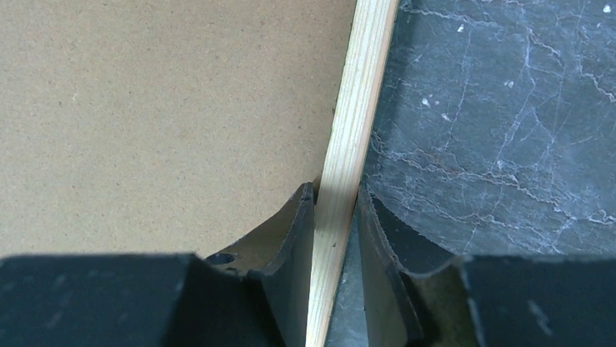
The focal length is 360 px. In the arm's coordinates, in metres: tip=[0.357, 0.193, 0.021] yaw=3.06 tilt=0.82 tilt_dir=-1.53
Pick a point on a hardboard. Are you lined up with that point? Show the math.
Hardboard: pixel (167, 51)
Spot straight below the gripper: (336, 189)
Error right in the picture ≈ -0.075 m
Error up in the picture ≈ 0.059 m
Picture right, in the arm's axes = (cos(yaw), sin(yaw)) = (cos(3.06), sin(3.06)) = (-0.997, 0.082)
Picture up, in the arm's axes = (-sin(yaw), cos(yaw)) = (-0.082, -0.997)
Move = error right × picture right + error up × picture up = -0.075 × (-0.997, 0.082) + 0.059 × (-0.082, -0.997) = (0.070, -0.065) m
Target = tip + move = (0.357, 0.193) + (0.070, -0.065) = (0.427, 0.128) m
Distance to move = √(0.070² + (-0.065)²) = 0.096 m
Lined up (within 0.02 m)? 0.096 ≥ 0.02, so no
